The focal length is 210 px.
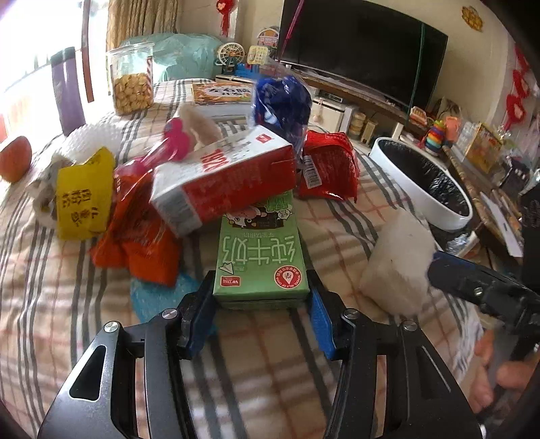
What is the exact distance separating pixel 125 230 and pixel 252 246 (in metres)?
0.08

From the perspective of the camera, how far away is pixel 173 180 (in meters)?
0.10

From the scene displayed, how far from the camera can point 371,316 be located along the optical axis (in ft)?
0.40

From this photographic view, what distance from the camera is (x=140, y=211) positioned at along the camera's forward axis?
0.361 feet

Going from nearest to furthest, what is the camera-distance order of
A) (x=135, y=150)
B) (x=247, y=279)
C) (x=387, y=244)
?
(x=247, y=279) < (x=387, y=244) < (x=135, y=150)

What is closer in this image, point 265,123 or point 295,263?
point 295,263

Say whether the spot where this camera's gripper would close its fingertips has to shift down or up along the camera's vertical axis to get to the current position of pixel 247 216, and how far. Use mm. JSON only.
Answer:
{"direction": "up", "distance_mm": 38}

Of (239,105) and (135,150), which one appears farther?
(239,105)

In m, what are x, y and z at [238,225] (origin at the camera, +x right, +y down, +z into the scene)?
(-0.012, 0.002, 0.121)

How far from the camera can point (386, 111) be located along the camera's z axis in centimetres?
99.8

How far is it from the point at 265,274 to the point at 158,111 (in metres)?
0.38

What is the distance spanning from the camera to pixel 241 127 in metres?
0.26

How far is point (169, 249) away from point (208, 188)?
1.71 inches

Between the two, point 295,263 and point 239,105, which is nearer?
point 295,263

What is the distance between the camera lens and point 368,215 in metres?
0.19

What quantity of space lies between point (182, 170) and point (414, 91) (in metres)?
1.45

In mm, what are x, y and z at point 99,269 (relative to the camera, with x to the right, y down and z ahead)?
(-122, 36, 121)

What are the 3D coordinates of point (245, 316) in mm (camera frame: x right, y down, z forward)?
(-9, 56, 117)

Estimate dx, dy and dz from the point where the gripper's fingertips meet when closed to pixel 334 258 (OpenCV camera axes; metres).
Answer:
(0.057, -0.007, 0.019)

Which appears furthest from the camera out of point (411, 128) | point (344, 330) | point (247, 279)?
point (411, 128)

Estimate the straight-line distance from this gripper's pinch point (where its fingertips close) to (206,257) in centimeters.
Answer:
3.9

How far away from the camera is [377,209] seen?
195 mm

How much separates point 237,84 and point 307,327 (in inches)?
18.72

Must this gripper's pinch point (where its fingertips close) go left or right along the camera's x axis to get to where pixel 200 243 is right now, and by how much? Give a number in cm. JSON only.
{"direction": "left", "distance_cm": 4.2}

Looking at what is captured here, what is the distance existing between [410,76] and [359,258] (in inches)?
58.15

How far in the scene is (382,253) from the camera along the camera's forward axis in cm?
12.3

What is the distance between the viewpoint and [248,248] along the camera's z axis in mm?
111
